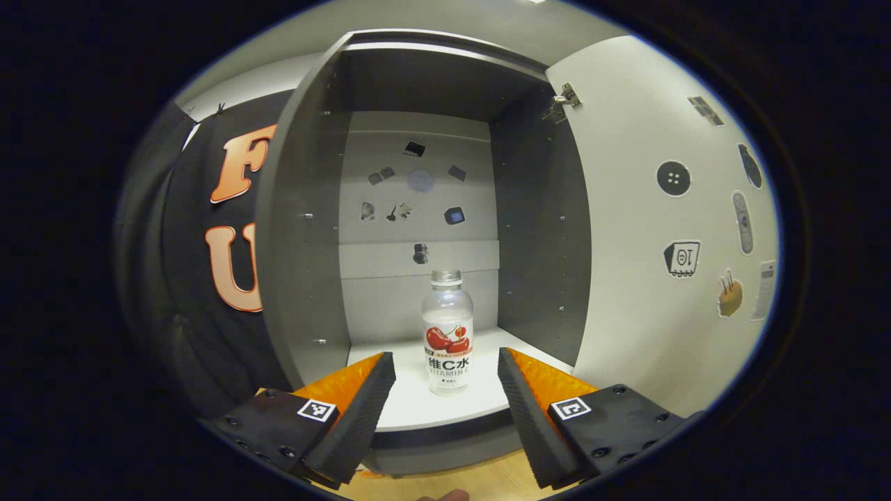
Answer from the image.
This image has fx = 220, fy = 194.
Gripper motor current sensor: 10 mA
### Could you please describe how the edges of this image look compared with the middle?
The edges are black and dark around a round, fisheye-style view, while the middle is clearly visible.

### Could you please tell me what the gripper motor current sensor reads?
The gripper motor current sensor reads 10 mA.

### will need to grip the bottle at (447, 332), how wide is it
58mm

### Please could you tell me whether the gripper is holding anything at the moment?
No, the gripper's jaws are open and nothing is held between them.

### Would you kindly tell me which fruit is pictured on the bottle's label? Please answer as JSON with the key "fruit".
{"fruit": "cherries"}

